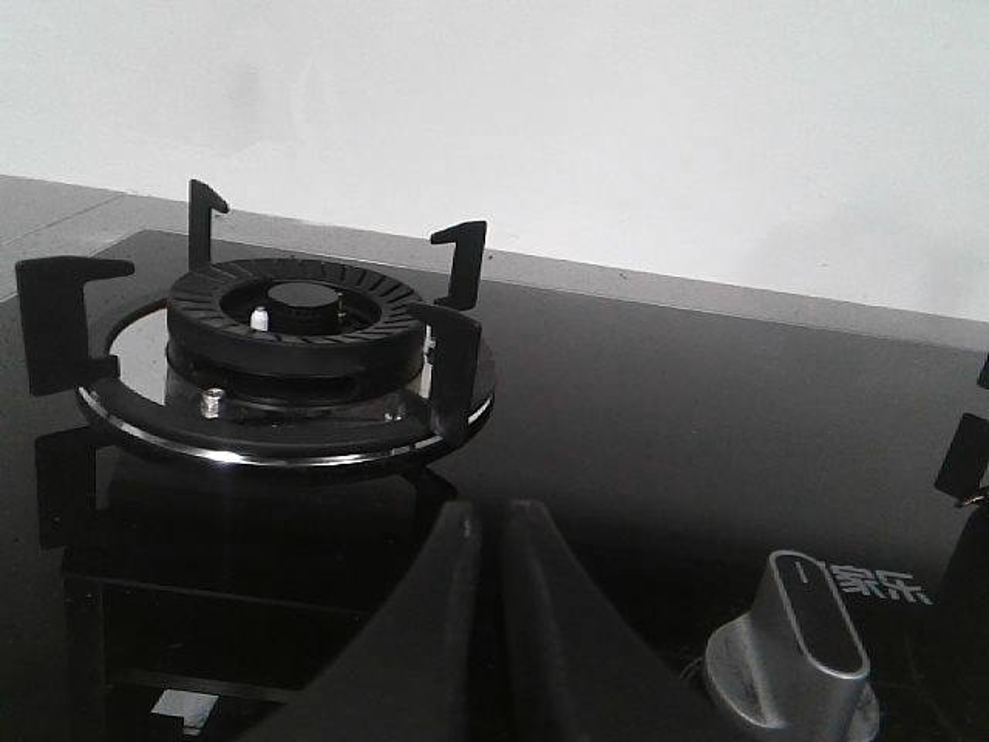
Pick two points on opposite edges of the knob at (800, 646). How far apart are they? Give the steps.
Actual span ~ 3.9 cm
Edges: (706, 646), (863, 646)
Span in the image = 863 - 706 = 157 px
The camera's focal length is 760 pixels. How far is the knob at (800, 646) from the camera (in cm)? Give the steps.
Depth = focal length * actual span / span in the image = 760 * 3.9 / 157 = 18.9 cm
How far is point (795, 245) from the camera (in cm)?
59.0
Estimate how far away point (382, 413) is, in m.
0.303
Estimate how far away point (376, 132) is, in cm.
57.0
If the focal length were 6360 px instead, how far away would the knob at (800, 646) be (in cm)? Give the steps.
Depth = focal length * actual span / span in the image = 6360 * 3.9 / 157 = 158.0 cm
